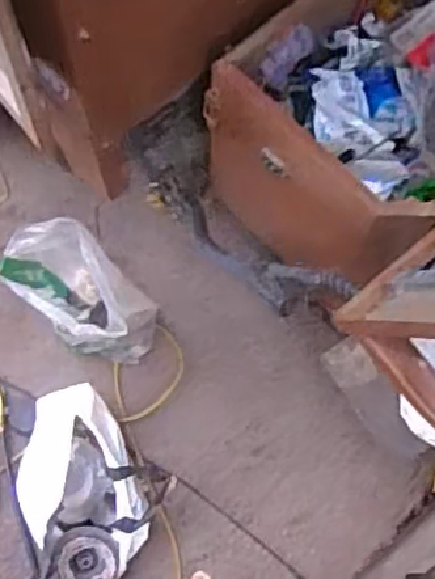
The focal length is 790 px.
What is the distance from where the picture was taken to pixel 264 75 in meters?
1.115

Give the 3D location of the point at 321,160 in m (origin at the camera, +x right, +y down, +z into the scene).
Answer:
(0.125, -0.153, 1.010)

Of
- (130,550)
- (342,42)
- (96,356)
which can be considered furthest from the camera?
(96,356)

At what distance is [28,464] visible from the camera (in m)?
1.398

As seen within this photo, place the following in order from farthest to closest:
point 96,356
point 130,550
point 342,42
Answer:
point 96,356 > point 130,550 > point 342,42

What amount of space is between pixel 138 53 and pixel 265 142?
0.732ft

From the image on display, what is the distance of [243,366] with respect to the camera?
4.999ft

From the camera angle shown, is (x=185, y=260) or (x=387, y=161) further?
(x=185, y=260)

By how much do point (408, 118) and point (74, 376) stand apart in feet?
2.418

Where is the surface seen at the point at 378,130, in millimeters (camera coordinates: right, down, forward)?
(214, -209, 1125)

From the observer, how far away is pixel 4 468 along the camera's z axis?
1.401 meters

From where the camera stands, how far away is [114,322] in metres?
1.133

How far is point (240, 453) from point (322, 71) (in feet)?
2.258

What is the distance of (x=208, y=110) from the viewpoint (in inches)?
41.93

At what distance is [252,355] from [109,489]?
379 millimetres

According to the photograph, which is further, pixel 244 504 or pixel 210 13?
pixel 244 504

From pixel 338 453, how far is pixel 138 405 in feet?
1.272

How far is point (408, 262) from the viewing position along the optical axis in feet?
2.954

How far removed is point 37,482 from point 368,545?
0.615 metres

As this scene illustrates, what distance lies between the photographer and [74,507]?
134.5 centimetres

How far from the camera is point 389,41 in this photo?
1.204m

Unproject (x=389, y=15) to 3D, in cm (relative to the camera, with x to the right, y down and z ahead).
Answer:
(24.7, -39.2, 123.9)
